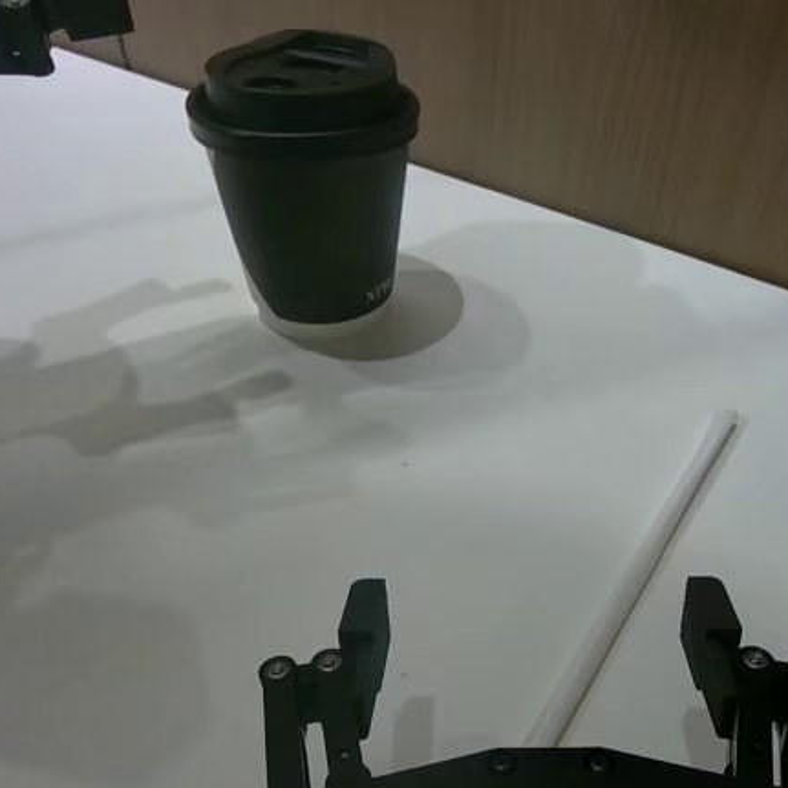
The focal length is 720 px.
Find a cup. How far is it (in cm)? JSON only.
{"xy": [302, 117], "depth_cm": 25.0}
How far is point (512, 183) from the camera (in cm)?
44.6
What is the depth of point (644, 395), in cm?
31.6
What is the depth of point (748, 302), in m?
0.376
